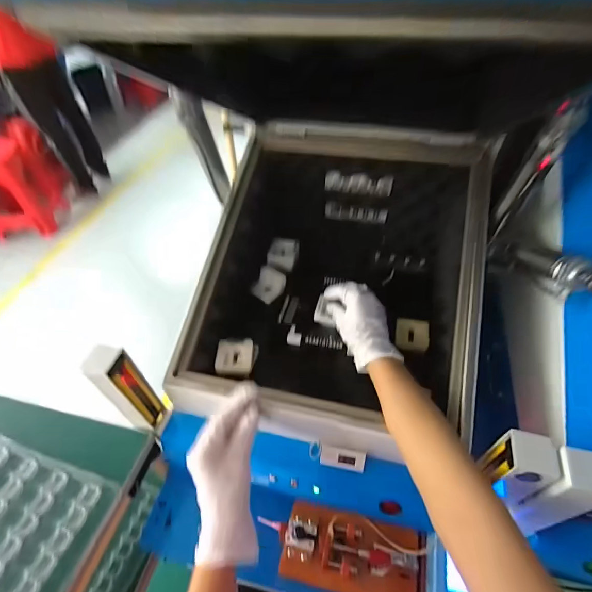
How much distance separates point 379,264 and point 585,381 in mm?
380

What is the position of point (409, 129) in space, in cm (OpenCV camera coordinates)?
(17.5, -24.9, 56.9)

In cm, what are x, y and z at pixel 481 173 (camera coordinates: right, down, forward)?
(27.7, -17.8, 54.6)

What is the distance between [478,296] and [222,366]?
0.358m

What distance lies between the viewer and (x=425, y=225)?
636 mm

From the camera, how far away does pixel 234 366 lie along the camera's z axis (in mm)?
497

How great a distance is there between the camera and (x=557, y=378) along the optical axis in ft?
1.331

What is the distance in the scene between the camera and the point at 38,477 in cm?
41.4

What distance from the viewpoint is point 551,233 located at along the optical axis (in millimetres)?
516

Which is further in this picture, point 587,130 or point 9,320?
point 9,320

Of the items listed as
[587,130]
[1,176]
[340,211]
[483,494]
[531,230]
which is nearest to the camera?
[483,494]

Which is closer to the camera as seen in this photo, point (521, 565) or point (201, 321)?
point (521, 565)

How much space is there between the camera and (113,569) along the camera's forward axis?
48.3cm

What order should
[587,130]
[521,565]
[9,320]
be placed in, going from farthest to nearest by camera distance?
[9,320]
[587,130]
[521,565]

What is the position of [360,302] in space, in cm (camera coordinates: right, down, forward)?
(8.8, 1.2, 48.0)

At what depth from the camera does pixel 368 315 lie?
47.6 centimetres

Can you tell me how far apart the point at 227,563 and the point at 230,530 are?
32mm

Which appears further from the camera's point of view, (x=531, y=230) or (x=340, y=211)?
(x=340, y=211)

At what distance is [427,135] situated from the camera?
0.566 meters

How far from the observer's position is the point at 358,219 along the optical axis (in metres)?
0.673

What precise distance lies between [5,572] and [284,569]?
30.1 cm

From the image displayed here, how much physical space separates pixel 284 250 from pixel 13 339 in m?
1.641

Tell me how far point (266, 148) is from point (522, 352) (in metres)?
0.520
